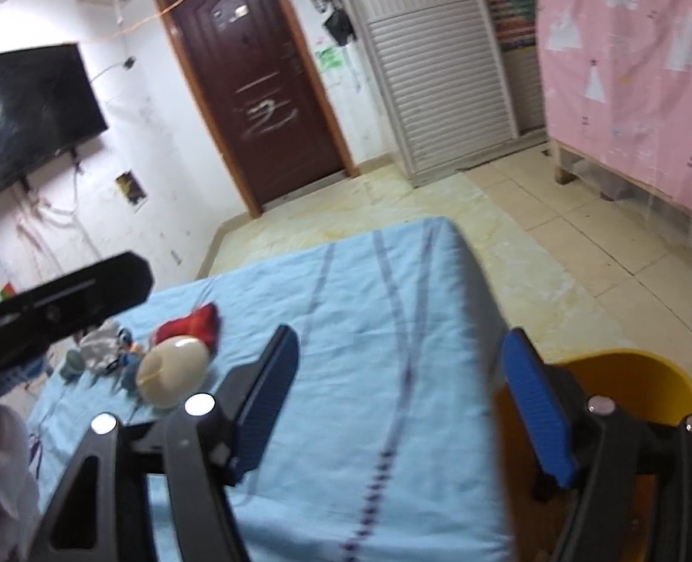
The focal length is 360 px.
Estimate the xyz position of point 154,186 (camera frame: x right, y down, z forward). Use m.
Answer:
(-1.226, -0.554, 1.988)

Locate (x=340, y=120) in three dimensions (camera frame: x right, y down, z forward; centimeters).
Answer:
(-6.3, -116.1, 244.0)

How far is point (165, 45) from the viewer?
1953 mm

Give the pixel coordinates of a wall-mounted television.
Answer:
[23, 111]

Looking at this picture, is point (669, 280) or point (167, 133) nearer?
point (669, 280)

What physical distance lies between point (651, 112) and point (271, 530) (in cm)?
139.3

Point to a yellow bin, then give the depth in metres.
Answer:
[628, 380], 0.251 metres

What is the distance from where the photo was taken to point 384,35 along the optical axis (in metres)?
1.593

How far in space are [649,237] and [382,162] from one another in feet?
6.486

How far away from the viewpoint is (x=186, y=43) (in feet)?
6.656

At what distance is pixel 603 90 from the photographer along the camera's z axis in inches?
37.38

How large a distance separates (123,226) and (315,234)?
113.8cm

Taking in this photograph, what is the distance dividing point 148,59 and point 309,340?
9.085 feet

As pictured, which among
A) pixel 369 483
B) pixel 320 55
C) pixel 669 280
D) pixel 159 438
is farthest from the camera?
pixel 320 55

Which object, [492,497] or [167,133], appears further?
[167,133]

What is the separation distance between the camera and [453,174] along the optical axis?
81.88 inches

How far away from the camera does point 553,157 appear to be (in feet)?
4.934

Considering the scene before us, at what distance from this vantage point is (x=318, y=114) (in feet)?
8.076

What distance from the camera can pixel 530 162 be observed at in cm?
184.4
